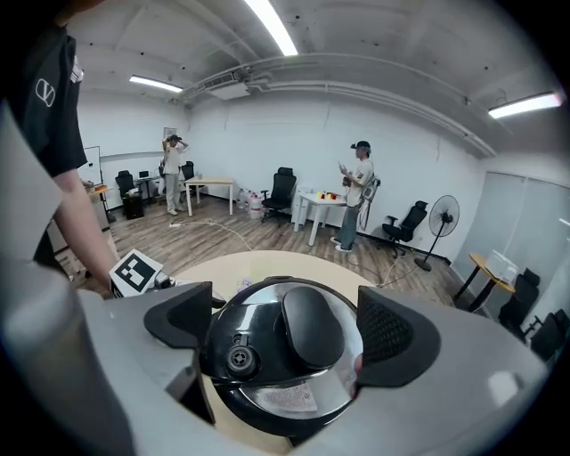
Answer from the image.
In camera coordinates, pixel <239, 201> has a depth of 369 centimeters.
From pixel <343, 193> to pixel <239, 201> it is 273 centimeters.
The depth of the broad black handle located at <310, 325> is 12 centimeters.
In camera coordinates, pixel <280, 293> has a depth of 21 centimeters.
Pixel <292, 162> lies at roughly 296 centimeters from the camera.
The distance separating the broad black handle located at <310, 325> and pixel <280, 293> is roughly 10 centimeters.
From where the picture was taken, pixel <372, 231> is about 277 centimeters away.
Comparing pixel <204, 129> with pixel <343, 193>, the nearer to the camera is pixel <343, 193>.
